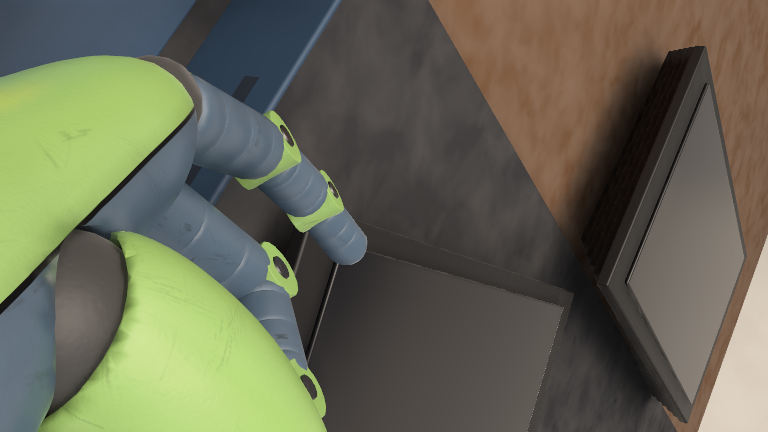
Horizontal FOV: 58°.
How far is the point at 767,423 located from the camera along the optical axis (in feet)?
5.95

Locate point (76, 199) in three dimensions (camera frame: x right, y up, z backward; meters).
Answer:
(-0.035, 0.002, -0.081)

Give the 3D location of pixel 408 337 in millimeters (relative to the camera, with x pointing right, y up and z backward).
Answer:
(15, -74, -424)

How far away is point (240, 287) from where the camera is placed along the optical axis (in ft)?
0.55

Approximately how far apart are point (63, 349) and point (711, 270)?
84.6cm

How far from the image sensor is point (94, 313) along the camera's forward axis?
75 millimetres

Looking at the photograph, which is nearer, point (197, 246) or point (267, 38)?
point (197, 246)

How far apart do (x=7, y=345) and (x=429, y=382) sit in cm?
40.6

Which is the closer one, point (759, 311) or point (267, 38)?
point (267, 38)

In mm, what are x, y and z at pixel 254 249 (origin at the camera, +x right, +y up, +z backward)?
(-31, -8, -170)

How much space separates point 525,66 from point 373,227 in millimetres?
250

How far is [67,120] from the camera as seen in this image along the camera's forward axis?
3.45 inches

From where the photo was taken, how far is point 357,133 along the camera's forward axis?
1.346 ft

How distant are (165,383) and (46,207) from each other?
23 millimetres

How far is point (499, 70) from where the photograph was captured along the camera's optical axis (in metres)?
0.53

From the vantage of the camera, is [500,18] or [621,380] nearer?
[500,18]

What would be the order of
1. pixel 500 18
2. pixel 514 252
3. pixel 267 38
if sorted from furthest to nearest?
pixel 514 252 → pixel 500 18 → pixel 267 38

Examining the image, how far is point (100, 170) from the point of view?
0.09m

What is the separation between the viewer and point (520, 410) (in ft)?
1.88

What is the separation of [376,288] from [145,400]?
31.4 centimetres

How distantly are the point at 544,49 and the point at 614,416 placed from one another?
53.2cm

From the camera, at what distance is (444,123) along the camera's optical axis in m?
0.47

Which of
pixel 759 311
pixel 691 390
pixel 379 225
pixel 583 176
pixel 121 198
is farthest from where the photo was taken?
pixel 759 311
